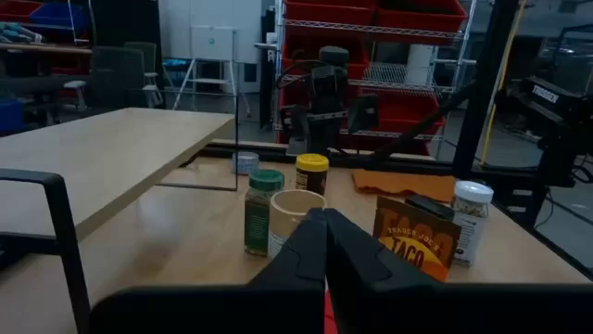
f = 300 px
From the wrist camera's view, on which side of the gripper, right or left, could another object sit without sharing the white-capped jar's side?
left
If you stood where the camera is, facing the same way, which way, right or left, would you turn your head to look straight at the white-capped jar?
right
